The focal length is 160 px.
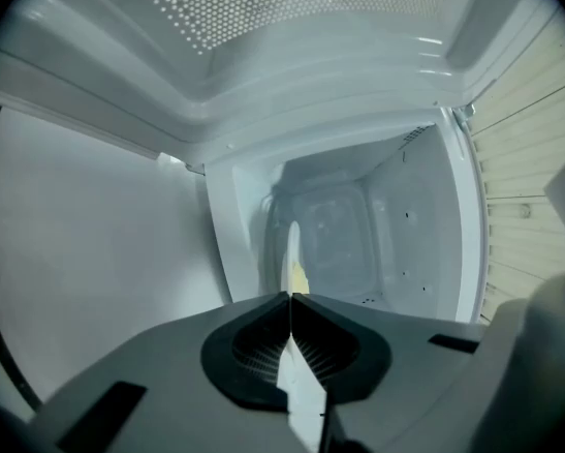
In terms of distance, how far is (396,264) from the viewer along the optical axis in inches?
10.25

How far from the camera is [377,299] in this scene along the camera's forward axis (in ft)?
1.036

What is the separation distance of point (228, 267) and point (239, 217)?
43 mm

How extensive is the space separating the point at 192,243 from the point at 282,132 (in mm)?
105

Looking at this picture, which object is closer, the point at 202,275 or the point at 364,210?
the point at 202,275

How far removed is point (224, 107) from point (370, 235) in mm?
368

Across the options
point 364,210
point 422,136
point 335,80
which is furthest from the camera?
point 364,210

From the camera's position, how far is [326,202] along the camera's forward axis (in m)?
0.352

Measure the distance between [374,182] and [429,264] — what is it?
0.569ft

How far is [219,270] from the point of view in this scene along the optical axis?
0.443 ft

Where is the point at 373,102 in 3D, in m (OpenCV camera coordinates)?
(0.057, -0.077, 0.072)

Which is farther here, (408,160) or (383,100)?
(408,160)

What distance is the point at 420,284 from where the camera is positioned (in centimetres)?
18.2

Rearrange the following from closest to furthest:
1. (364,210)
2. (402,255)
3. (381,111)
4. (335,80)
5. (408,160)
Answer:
1. (335,80)
2. (381,111)
3. (408,160)
4. (402,255)
5. (364,210)

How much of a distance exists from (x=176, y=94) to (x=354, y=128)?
0.115m

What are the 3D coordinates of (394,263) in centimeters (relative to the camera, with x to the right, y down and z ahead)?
(22.2, 7.6, 26.9)

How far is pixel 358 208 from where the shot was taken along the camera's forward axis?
338mm

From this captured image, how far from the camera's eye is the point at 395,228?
24.5 centimetres

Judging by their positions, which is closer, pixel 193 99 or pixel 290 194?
pixel 193 99

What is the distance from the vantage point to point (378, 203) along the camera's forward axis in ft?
0.930

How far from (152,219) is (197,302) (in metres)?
0.067

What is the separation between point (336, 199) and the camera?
0.347m

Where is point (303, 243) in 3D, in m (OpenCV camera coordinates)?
(0.049, 0.041, 0.368)
